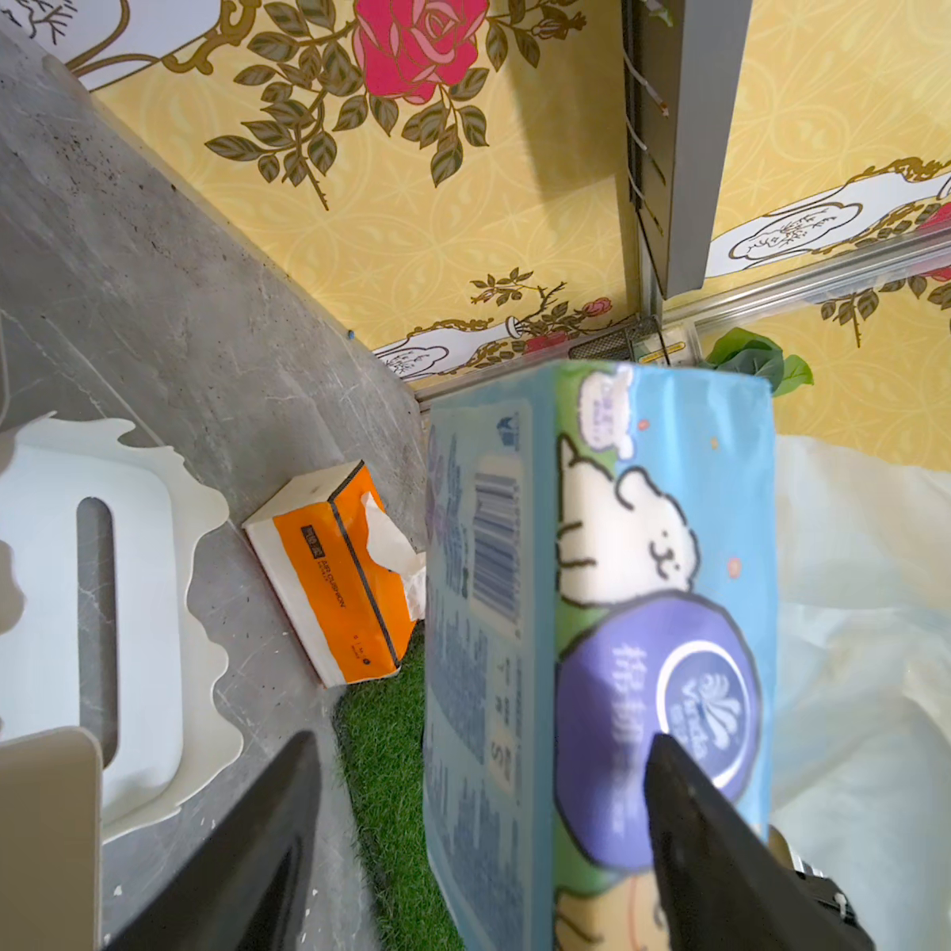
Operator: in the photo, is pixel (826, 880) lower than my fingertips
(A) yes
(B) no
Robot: (A)
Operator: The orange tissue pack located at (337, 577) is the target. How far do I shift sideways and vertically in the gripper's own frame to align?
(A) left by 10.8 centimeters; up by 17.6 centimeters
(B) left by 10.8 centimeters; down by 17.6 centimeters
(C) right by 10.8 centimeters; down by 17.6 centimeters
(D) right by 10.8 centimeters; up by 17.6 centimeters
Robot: (B)
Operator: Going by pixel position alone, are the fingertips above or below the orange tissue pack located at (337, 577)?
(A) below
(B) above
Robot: (A)
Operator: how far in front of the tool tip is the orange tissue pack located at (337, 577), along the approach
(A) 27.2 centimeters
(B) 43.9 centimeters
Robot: (A)
